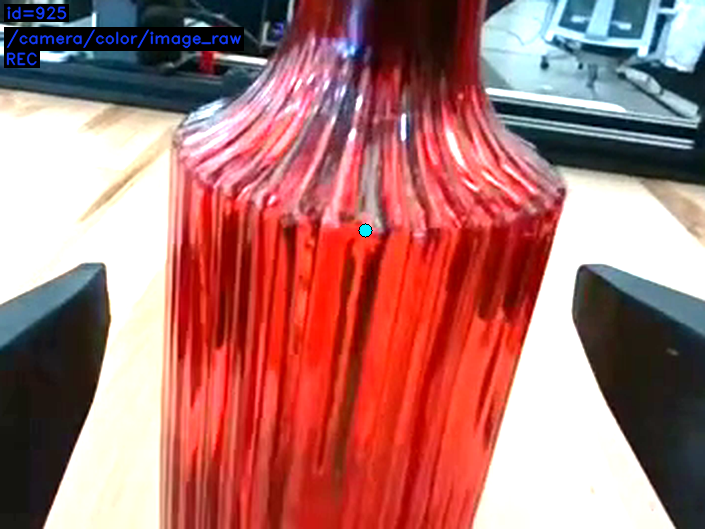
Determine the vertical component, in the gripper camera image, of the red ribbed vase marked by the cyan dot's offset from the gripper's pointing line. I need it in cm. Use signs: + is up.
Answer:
+2.5
